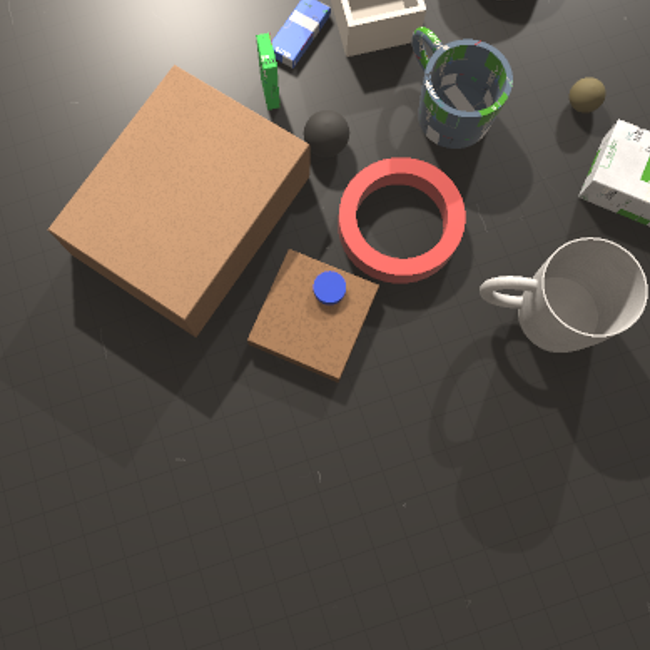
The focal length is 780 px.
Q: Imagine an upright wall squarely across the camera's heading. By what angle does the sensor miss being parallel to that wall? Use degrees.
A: 77
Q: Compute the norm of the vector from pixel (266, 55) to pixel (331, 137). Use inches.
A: 3.4
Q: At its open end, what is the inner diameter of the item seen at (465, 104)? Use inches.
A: 2.4
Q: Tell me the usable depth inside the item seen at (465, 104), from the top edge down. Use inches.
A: 2.2
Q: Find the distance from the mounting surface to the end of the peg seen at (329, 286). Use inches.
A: 0.3
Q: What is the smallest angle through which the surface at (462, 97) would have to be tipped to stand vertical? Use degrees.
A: 90
